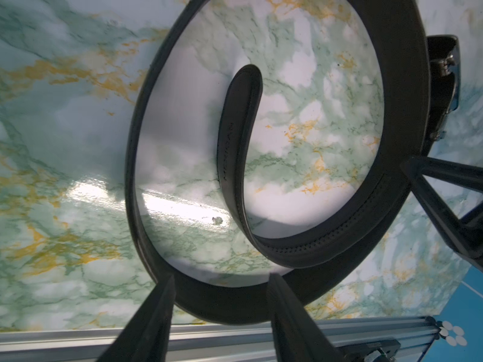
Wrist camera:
<question>How far ahead along the tool axis is the buckle at <445, 81> from the TCP? Roughly is fine.</question>
<answer>5 inches</answer>
<question>What lateral correction lines the TCP up with the buckle at <445, 81>? Roughly is fine.</question>
<answer>Right by 7 inches</answer>
<question>I want to point straight at the buckle at <445, 81>. In my camera view, up or down?</question>
<answer>Up</answer>
